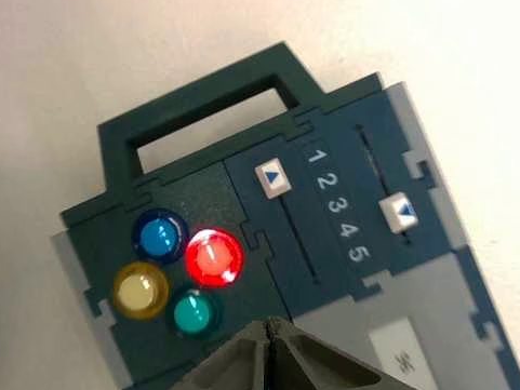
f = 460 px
* **width of the red button at 213,249 (cm):** 3
* **the teal button at 194,307 breadth (cm):** 2
* **width across the blue button at 158,238 (cm):** 2
